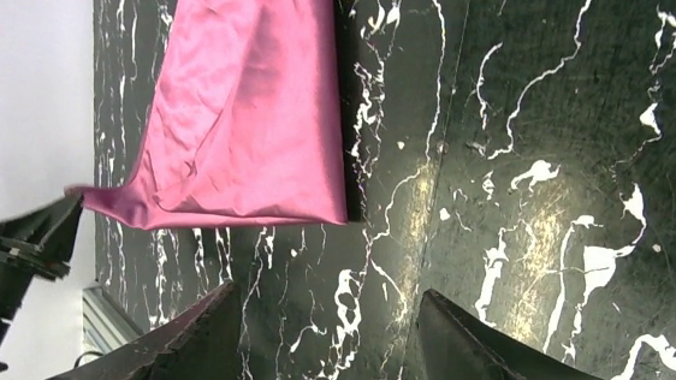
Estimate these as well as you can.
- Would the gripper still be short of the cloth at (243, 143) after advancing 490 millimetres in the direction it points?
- no
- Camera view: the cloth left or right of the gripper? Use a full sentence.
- For alignment with the cloth, the direction of travel is left.
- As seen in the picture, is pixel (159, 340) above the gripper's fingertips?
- No.
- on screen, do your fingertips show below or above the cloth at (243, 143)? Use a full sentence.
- The fingertips appear below the cloth at (243, 143) in the image.
